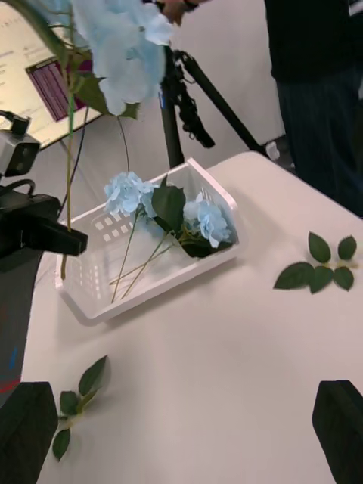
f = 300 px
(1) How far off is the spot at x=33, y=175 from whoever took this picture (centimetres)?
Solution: 188.8 cm.
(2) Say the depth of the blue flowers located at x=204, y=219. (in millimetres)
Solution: 546 mm.
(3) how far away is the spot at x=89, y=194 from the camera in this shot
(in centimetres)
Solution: 205.6 cm.
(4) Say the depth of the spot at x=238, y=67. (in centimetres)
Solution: 190.8 cm.
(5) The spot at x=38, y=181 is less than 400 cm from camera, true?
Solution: Yes.
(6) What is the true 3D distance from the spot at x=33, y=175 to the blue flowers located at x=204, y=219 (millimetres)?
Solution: 1701 mm.
